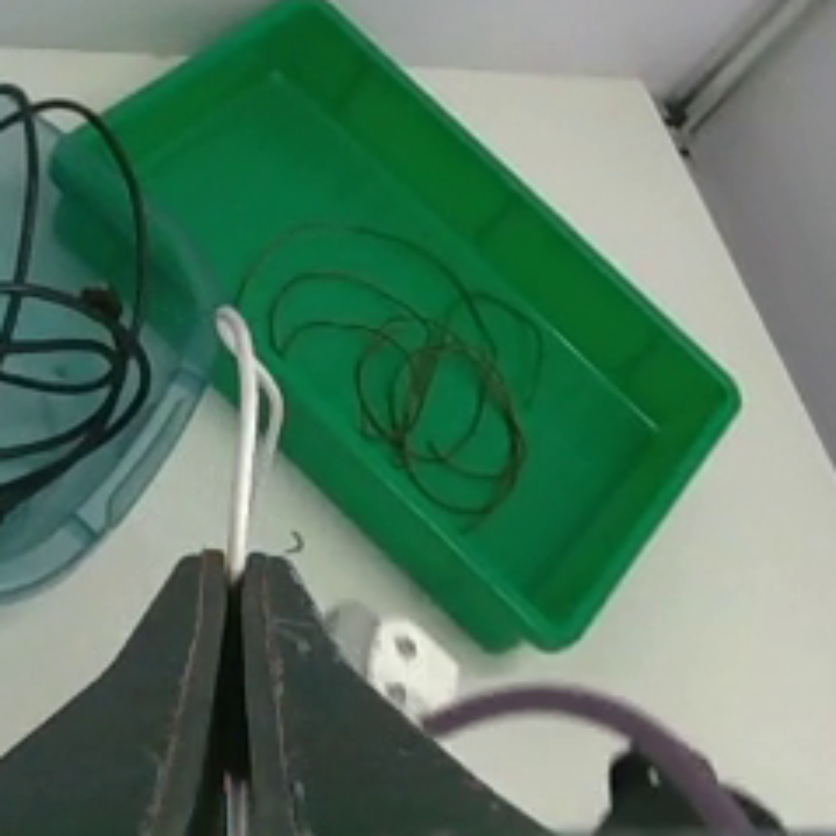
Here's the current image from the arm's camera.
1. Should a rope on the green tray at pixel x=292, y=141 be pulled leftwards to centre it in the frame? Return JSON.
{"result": "no"}
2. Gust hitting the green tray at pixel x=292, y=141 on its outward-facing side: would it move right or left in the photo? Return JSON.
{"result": "right"}
